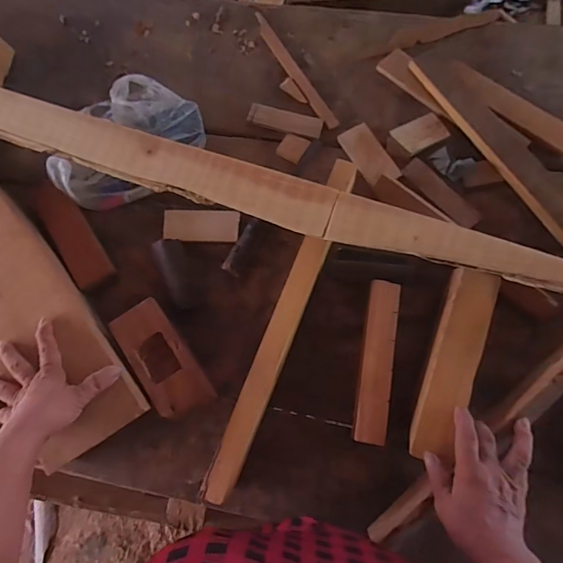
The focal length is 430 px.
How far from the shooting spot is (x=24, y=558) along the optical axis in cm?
116.8

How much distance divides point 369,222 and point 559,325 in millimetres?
297

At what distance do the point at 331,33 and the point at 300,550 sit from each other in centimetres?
76.4

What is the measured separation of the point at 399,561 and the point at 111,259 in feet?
1.705

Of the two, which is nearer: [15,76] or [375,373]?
[375,373]

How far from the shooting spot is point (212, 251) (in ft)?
2.009

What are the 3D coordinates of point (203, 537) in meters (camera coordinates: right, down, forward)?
(-0.045, 0.148, 0.252)

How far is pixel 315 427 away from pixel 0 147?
65.5 cm

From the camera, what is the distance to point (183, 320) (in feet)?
1.909

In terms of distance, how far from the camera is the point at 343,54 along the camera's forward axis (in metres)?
0.731

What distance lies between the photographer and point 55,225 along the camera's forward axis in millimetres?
620

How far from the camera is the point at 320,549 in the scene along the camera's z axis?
0.287 m

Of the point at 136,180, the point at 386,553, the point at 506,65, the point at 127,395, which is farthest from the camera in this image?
the point at 506,65

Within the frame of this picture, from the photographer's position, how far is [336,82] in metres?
0.708

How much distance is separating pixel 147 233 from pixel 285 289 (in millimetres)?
247

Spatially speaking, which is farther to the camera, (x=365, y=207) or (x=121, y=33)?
(x=121, y=33)

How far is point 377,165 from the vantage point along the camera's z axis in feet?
2.103

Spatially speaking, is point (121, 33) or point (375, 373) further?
point (121, 33)

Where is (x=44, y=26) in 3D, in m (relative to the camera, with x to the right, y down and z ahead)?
(-0.423, -0.455, 0.774)

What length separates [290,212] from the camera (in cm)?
54.3

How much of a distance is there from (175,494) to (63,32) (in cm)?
78.4

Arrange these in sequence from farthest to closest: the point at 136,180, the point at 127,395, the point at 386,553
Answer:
the point at 136,180 > the point at 127,395 > the point at 386,553

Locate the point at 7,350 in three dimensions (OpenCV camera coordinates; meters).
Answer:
(-0.323, 0.081, 0.514)
